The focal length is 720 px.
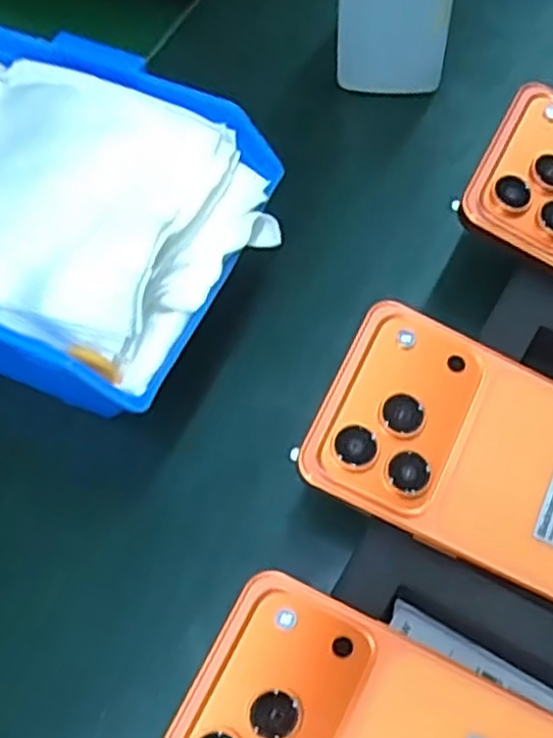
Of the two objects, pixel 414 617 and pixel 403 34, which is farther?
pixel 403 34

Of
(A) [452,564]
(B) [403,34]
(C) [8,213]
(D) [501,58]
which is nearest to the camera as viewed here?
(A) [452,564]

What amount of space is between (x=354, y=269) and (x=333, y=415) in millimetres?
108

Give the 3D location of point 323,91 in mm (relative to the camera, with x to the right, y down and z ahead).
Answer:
(25, -133, 378)

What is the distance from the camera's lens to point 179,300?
0.284 meters

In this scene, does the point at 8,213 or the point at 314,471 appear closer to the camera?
the point at 314,471

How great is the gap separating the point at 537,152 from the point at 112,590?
9.47 inches

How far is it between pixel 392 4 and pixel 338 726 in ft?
0.991

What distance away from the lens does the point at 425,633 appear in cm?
25.0

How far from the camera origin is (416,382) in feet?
0.839

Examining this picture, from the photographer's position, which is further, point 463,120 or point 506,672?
point 463,120

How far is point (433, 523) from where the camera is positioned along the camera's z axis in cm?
23.8

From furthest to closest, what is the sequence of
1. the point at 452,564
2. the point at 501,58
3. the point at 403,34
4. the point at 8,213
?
the point at 501,58
the point at 403,34
the point at 8,213
the point at 452,564

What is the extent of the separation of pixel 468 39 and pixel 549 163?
0.131 meters

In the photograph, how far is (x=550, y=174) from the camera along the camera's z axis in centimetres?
29.3

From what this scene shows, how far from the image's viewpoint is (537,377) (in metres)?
0.261

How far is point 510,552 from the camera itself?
0.237 meters

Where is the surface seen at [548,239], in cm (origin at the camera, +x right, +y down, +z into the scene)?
(10.7, -5.0, 28.5)

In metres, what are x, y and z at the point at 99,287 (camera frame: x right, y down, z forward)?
(-0.061, -0.027, 0.267)

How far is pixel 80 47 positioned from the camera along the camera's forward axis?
30.9cm

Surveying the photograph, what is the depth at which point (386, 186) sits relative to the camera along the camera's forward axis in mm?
359

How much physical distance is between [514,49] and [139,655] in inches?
13.90

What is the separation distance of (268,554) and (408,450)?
0.235ft
